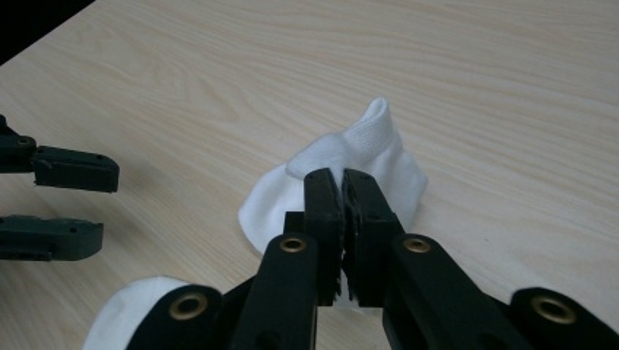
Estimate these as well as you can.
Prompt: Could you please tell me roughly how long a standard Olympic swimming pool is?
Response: 50 metres

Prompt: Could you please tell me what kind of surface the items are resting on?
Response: A flat tabletop

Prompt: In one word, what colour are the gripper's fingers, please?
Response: Black

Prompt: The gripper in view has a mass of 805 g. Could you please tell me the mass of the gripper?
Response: 805 g

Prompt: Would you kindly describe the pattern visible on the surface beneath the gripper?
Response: Light wood grain

Prompt: From this vantage point, how far off is the spot at (31, 271), in inches? A rough figure will do.
Response: approximately 8 inches

